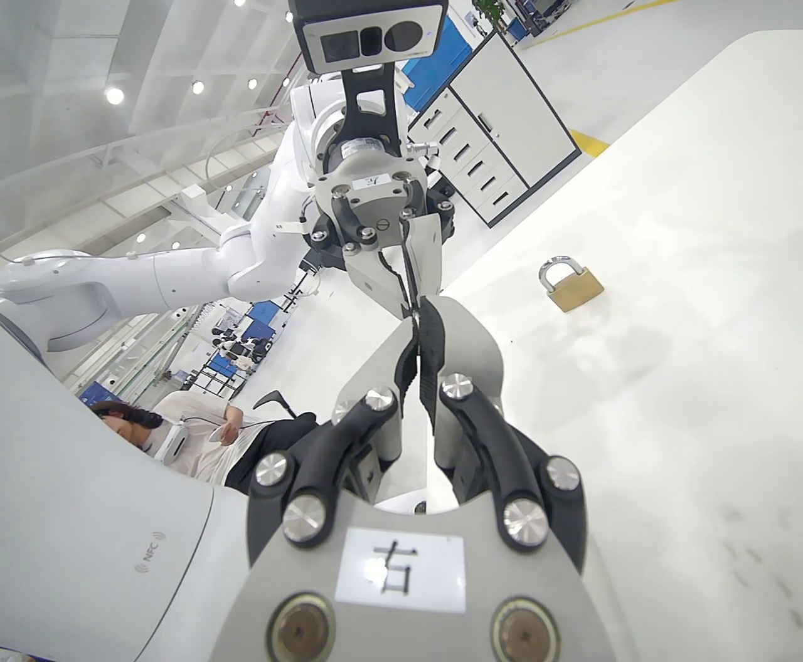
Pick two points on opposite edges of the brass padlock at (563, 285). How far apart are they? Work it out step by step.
True size ~ 4.4 cm
Endpoints: (550, 297), (585, 267)
Size in pixels = sqrt((585 - 550)**2 + (297 - 267)**2) = 46 px
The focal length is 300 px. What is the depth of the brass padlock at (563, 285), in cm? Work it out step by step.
Distance = focal length * true size / size in pixels = 300 * 4.4 / 46 = 28.7 cm
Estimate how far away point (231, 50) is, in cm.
417.5
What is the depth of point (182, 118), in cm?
435.1
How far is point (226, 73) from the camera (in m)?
4.468
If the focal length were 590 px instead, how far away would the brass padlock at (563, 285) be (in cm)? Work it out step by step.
Distance = focal length * true size / size in pixels = 590 * 4.4 / 46 = 56.4 cm
